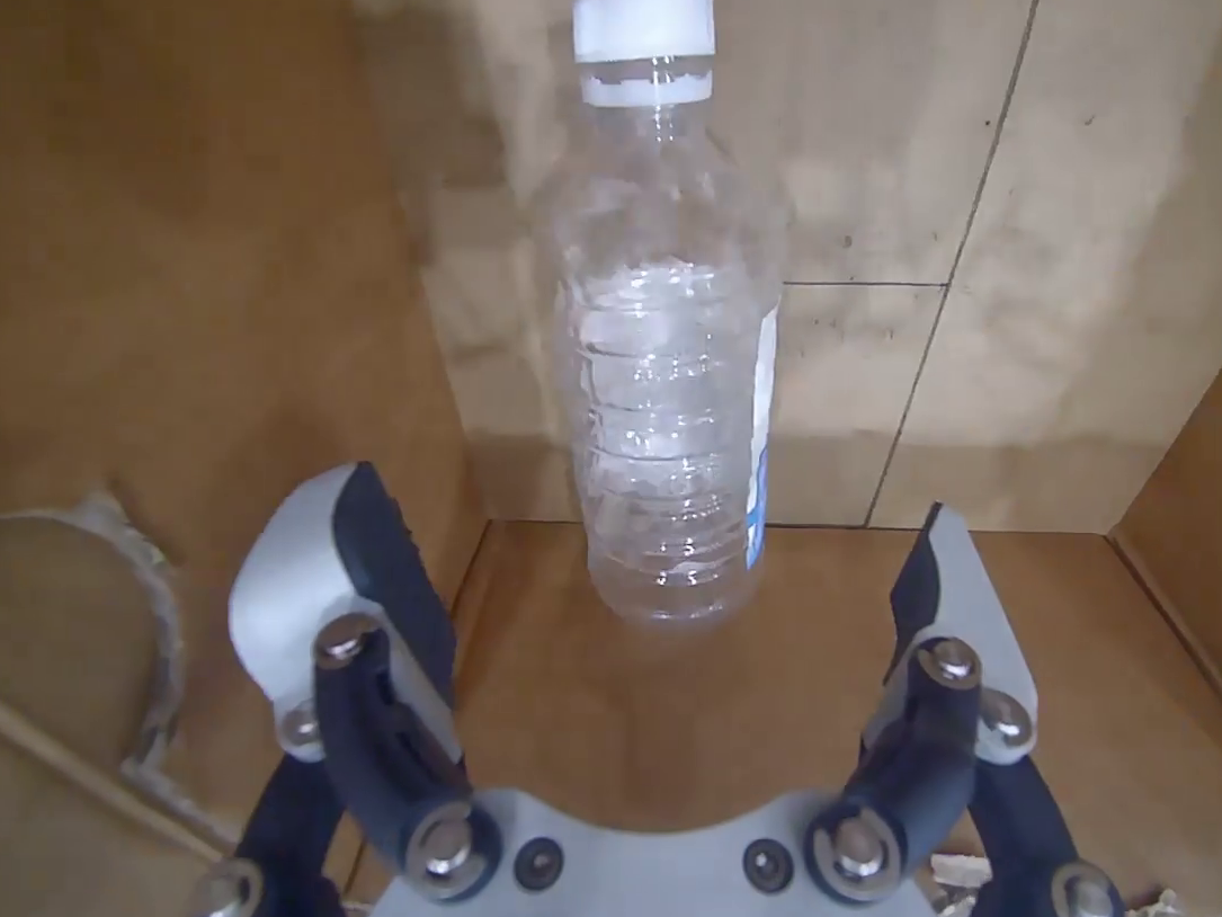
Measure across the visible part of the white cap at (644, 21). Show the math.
Real size ≈ 2.9 cm
Edge pixels: (573, 26), (712, 18)
Apparent size = √((712 − 573)² + (26 − 18)²) = 139 px
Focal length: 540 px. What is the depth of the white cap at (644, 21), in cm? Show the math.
Depth = focal length × real size / apparent size = 540 × 2.9 / 139 = 11.3 cm
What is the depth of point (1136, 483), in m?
0.222
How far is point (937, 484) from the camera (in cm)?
22.9
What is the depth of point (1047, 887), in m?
0.063
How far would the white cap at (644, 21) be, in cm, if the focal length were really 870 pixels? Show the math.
Depth = focal length × real size / apparent size = 870 × 2.9 / 139 = 18.2 cm
